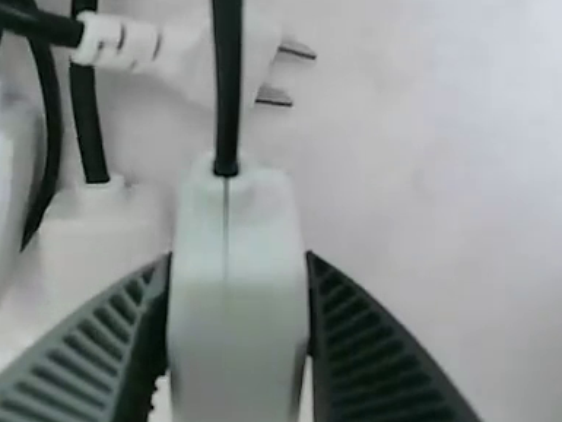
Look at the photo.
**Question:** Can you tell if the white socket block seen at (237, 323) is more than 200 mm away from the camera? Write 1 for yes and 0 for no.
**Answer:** 0

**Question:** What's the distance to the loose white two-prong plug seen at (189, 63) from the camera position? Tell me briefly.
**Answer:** The depth is 129 mm.

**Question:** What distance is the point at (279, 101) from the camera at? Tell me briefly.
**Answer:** Looks like 152 mm.

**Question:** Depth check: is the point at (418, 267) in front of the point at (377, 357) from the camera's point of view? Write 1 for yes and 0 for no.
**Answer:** 0

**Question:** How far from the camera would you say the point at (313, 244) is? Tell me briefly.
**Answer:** Looks like 179 mm.

